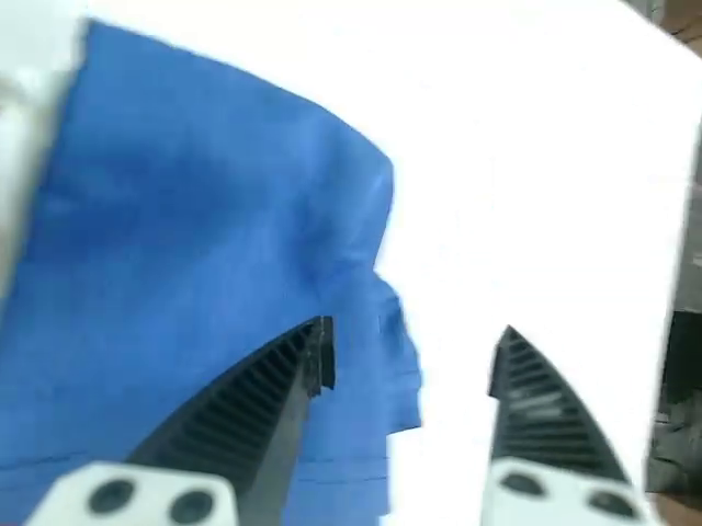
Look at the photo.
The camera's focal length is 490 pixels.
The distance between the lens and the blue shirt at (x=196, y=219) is 159 mm.
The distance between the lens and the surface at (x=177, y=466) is 81 mm.
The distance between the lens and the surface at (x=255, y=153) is 167 mm.
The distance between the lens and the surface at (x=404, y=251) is 257 mm.
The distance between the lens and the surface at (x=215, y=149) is 159 mm.
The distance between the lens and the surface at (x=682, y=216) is 355 mm.
